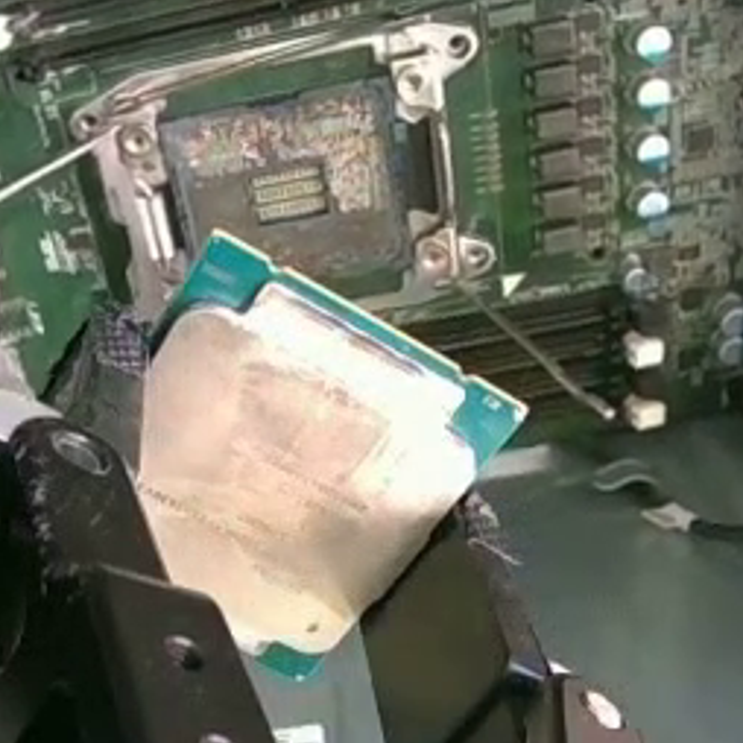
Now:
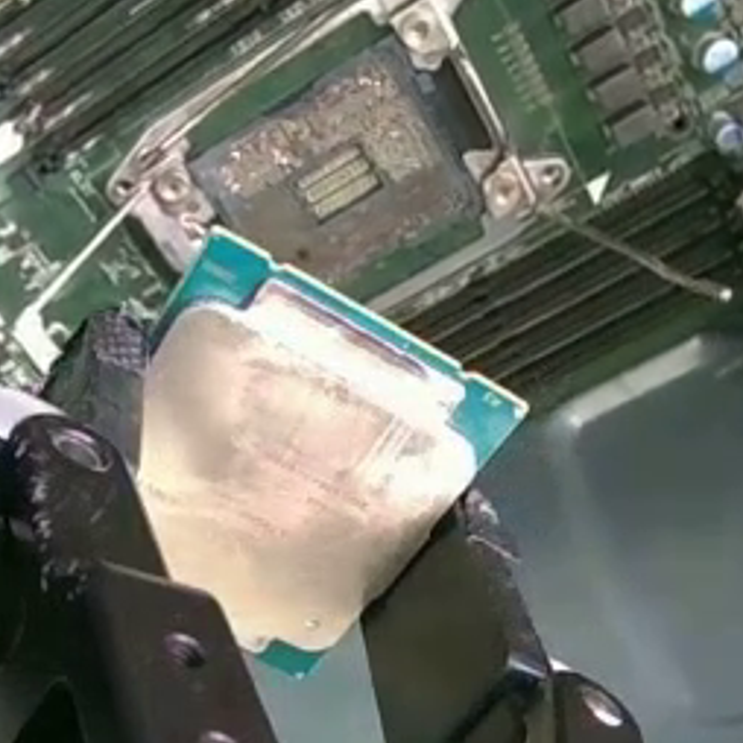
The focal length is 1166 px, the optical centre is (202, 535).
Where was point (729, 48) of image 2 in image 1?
[661, 202]
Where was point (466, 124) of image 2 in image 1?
[421, 183]
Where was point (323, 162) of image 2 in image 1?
[283, 169]
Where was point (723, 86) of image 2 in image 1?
[645, 232]
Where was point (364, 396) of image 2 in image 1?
[363, 399]
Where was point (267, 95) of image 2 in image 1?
[255, 87]
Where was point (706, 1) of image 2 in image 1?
[657, 154]
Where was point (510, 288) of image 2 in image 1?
hidden
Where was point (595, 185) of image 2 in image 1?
[509, 280]
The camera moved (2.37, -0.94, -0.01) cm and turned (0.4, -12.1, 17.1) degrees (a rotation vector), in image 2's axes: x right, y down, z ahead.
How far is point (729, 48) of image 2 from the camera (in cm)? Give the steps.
Match in image 1: (661, 202)
Lens distortion: too large to triangulate
Estimated depth ≈ 26.9 cm
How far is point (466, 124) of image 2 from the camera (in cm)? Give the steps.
Match in image 1: (421, 183)
Lens distortion: small
With the camera's turn undone = (421, 183) rotated by (-0.4, 12.1, -17.1) degrees = (564, 84)
Disparity in x = 564 − 466 = 98 px
Pixels from centre = 564 − 202 = 362 px
Depth = (focal length × move right − pixels from centre × move ahead) ÷ disparity = (1166 × 2.37 − 362 × (-0.01)) ÷ 98 = (2763.42 − (-3.62)) ÷ 98 = 2767.04 ÷ 98 = 28.2 cm
